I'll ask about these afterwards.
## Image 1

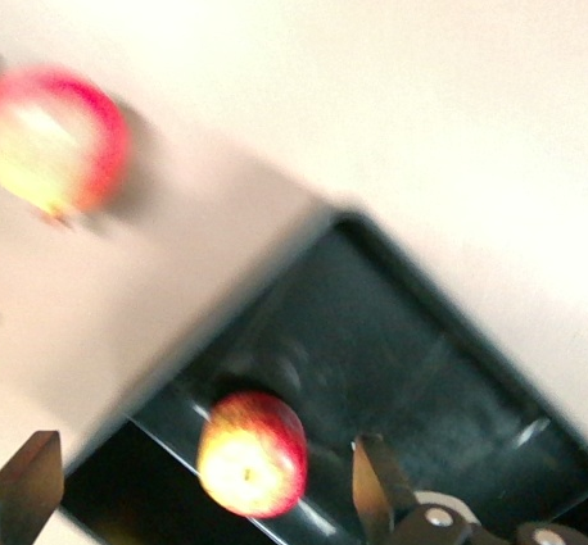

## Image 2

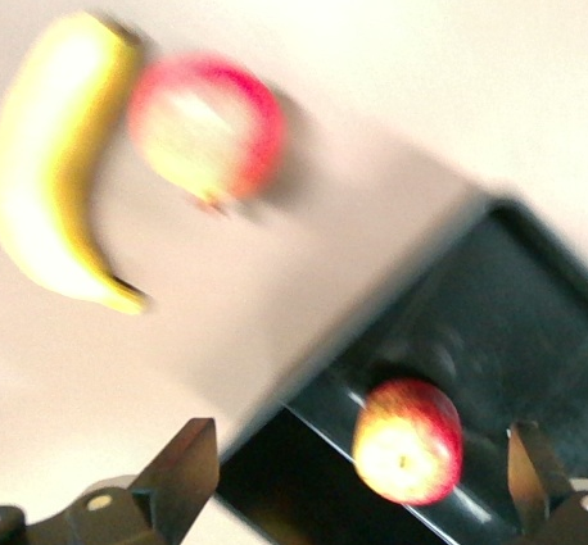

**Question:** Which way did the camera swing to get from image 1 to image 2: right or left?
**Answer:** Left

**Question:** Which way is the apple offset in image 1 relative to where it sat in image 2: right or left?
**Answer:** Left

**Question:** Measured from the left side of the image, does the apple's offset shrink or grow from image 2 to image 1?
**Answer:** Shrink

